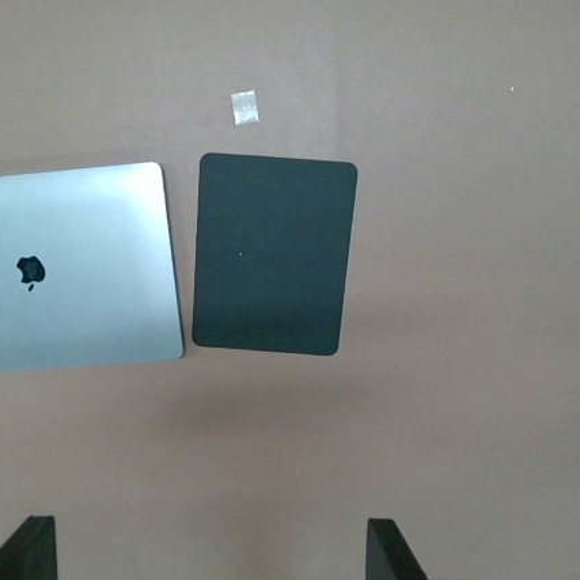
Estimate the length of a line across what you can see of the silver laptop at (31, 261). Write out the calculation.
Real size ≈ 20.9 cm
Opposite edges: (23, 175), (41, 367)
Apparent size = √((41 - 23)² + (367 - 175)²) = 193 px
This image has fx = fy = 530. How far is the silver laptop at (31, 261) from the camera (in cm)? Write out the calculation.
Depth = focal length × real size / apparent size = 530 × 20.9 / 193 = 57.4 cm
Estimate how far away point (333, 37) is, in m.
0.509
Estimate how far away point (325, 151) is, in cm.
53.5
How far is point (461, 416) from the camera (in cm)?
59.8
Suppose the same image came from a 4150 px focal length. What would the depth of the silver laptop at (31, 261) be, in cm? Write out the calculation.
Depth = focal length × real size / apparent size = 4150 × 20.9 / 193 = 449.4 cm
